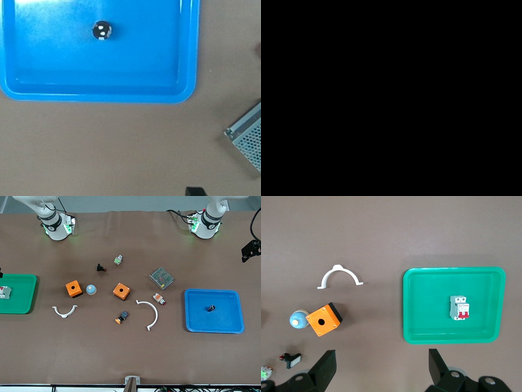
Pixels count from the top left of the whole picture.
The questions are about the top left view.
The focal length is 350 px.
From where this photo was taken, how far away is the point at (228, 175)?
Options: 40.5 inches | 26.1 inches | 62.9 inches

26.1 inches

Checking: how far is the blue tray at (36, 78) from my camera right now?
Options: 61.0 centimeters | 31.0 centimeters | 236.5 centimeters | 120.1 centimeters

61.0 centimeters

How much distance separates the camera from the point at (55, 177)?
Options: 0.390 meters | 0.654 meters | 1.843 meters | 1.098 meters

0.654 meters

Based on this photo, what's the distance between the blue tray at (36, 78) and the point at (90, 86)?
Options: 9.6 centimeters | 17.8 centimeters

9.6 centimeters

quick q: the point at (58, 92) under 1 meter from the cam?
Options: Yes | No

Yes

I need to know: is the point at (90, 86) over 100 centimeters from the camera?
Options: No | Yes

No

